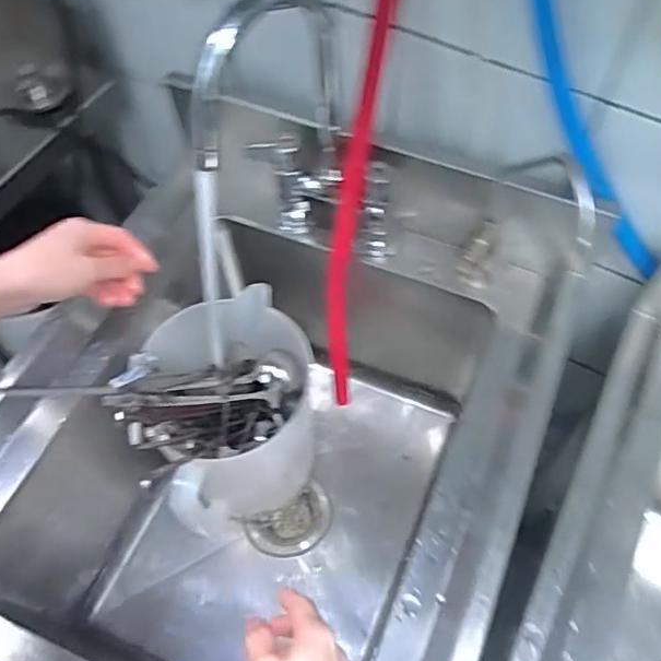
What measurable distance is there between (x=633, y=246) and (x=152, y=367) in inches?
19.37

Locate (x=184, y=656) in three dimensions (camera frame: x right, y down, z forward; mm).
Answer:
(-166, 375, 747)

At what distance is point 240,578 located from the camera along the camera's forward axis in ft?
2.599

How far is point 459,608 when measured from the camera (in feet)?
1.678

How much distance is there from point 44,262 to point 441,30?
38.8 centimetres

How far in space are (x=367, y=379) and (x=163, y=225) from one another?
0.353 m

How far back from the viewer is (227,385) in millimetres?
702

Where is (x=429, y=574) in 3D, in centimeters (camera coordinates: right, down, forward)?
(8.6, 20.7, 53.3)

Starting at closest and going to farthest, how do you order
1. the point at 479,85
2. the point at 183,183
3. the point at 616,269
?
the point at 479,85 < the point at 616,269 < the point at 183,183

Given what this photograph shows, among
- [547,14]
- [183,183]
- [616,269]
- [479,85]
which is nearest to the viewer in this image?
[547,14]

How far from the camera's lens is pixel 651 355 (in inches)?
26.41

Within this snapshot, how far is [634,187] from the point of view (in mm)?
596

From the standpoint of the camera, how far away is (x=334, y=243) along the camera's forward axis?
725mm

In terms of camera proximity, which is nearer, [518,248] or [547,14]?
[547,14]

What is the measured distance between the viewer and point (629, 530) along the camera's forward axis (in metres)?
0.565

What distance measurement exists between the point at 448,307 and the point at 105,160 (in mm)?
488

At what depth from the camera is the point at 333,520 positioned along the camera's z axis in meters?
0.841

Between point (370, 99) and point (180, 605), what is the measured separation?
0.612 meters

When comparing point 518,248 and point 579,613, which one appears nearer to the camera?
point 579,613

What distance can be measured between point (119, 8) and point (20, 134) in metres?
0.197

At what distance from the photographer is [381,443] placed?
2.939ft

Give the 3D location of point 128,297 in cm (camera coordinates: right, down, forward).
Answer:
(-16.8, -2.8, 54.7)
